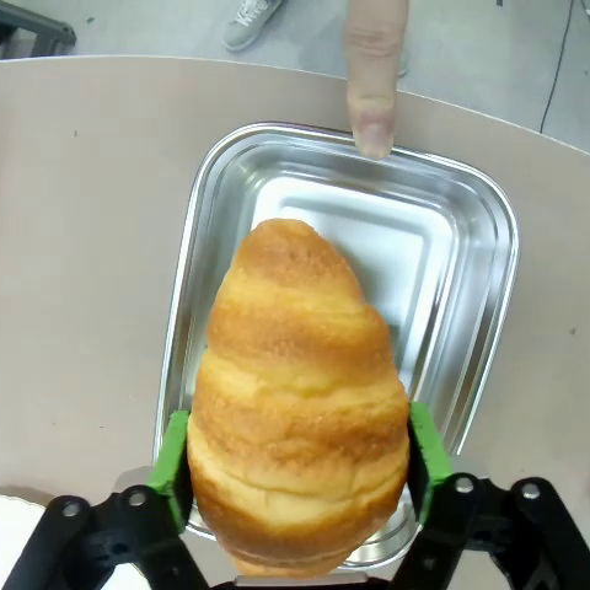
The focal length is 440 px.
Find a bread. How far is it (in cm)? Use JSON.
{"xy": [300, 398], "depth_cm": 10.0}
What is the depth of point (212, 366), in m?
0.109
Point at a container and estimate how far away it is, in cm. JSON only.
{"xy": [472, 309], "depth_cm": 17.8}
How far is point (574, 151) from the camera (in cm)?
18.8
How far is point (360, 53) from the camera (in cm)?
12.5
